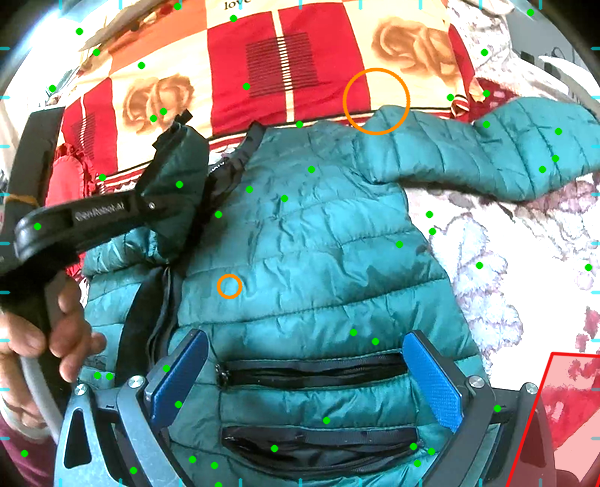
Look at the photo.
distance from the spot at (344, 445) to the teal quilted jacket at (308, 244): 5 inches
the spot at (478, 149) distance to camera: 7 inches
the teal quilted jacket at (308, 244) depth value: 7 inches
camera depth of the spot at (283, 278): 6 inches
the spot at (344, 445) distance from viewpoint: 4 inches
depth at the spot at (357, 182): 8 inches
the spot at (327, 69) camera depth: 11 inches
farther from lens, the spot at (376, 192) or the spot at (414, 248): the spot at (376, 192)
